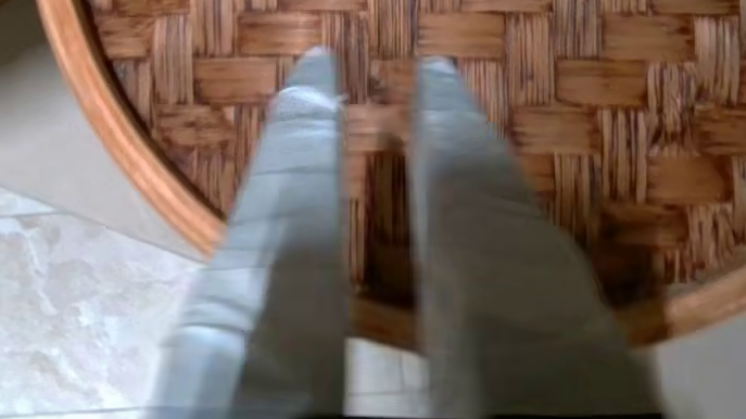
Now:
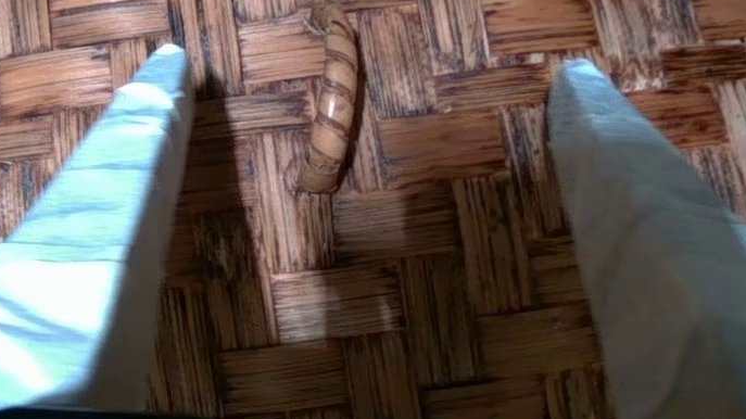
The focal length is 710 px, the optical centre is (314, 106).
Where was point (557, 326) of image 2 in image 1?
[663, 29]
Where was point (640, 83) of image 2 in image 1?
out of view
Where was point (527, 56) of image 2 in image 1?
out of view
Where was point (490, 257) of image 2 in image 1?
out of view
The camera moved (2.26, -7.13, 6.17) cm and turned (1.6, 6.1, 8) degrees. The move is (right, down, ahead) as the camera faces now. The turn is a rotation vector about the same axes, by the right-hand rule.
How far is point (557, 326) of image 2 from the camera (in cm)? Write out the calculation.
In image 1: (663, 29)
Lens distortion: small
With the camera's turn undone = (663, 29) rotated by (-1.6, -6.1, -8) degrees = (561, 11)
Disparity in y = 11 − 326 = -315 px
Pixels from centre = 11 − 106 = -95 px
Depth = (focal length × move down − pixels from centre × move ahead) / disparity = (710 × (-7.13) − (-95) × 6.17) / (-315) = (-5062.3 − (-586.15)) / (-315) = -4476.15 / (-315) = 14.2 cm
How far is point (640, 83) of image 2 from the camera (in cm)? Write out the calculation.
In image 1: out of view, so can't triangulate
Depth by eye ≈ 15.2 cm
